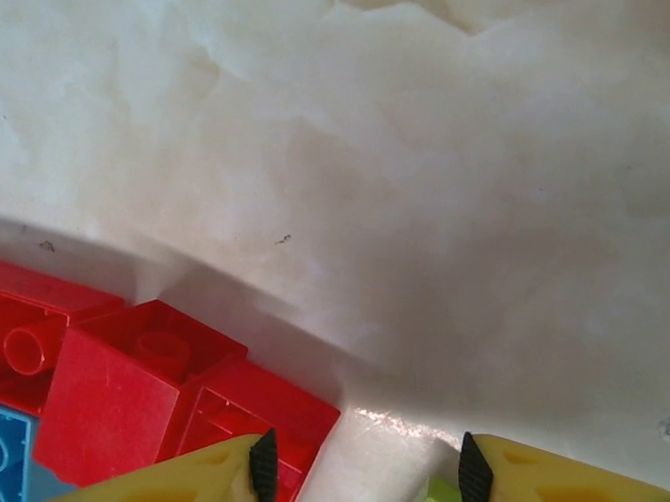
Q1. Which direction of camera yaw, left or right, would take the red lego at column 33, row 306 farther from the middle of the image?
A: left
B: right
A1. B

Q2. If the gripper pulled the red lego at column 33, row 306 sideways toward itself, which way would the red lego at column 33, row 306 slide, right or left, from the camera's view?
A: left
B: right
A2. B

